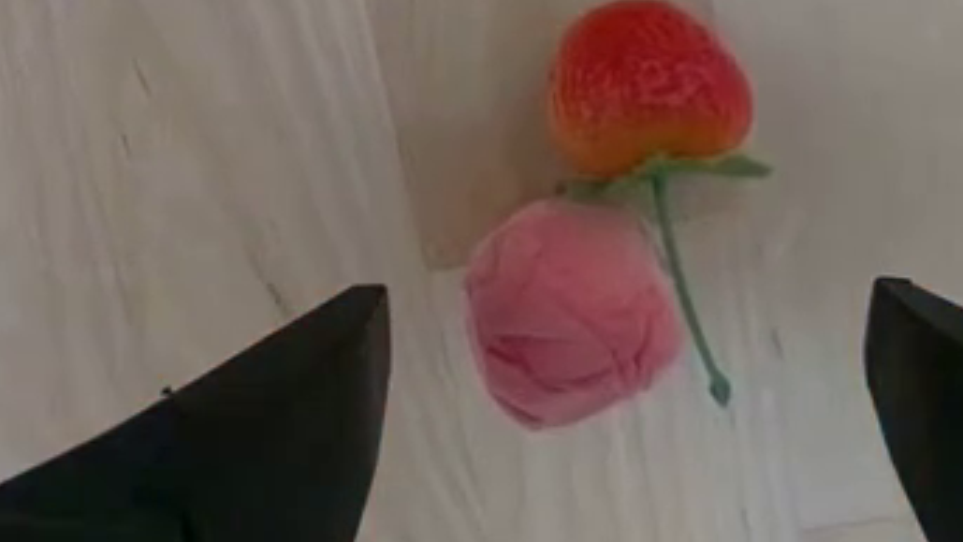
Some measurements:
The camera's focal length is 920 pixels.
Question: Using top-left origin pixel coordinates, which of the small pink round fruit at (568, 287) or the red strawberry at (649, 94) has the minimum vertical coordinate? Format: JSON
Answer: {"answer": "the red strawberry"}

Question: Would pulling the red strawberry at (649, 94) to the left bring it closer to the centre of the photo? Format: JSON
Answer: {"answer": "yes"}

